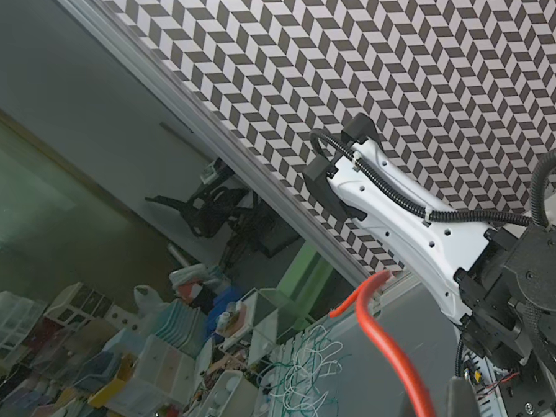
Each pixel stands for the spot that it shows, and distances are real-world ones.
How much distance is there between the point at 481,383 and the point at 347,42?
0.542 m

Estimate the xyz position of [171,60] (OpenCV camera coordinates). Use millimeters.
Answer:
(-155, -221, 724)

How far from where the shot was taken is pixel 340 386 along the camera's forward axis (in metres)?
0.841

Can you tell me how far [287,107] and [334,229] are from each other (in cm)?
25.5

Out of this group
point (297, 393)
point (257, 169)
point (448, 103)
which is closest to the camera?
point (448, 103)

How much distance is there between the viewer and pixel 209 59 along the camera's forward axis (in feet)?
2.345

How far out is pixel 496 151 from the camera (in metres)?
0.720

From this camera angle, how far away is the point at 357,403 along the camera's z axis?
0.778 meters

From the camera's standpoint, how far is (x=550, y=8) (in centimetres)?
57.6

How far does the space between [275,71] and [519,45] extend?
0.422 meters

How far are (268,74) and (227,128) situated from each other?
0.117m

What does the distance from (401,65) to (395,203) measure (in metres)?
0.354

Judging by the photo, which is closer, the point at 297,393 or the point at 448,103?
the point at 448,103

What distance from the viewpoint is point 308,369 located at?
3.086 ft

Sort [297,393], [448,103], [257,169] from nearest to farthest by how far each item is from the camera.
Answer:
[448,103], [257,169], [297,393]

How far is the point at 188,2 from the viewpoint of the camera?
26.45 inches

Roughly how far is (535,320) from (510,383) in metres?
0.352

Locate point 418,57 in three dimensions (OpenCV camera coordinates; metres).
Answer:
(0.235, -0.241, 0.654)

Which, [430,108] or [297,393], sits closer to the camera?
[430,108]

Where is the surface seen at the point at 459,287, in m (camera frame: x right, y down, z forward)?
(0.164, 0.070, 0.355)

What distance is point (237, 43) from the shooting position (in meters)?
0.692

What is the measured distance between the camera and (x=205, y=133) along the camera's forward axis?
761 millimetres
